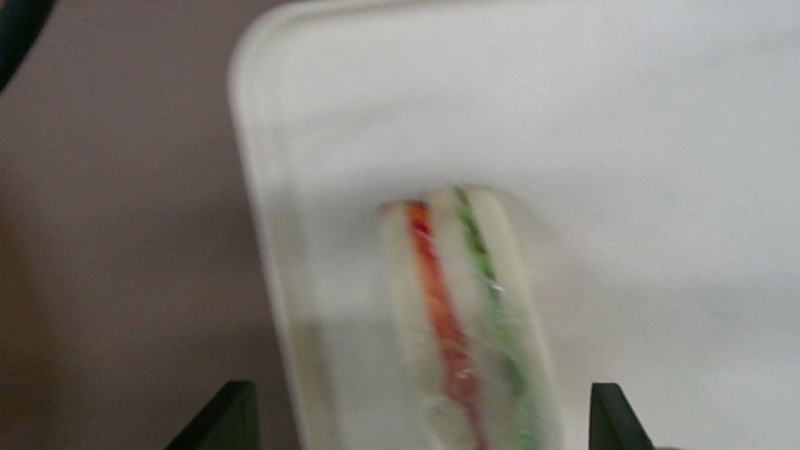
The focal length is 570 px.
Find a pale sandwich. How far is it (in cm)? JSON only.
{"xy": [474, 363], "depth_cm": 18.9}
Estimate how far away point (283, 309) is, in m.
0.252
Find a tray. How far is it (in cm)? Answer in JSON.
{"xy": [730, 130], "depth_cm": 22.0}
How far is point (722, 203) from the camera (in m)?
0.227
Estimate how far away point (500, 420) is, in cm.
18.5
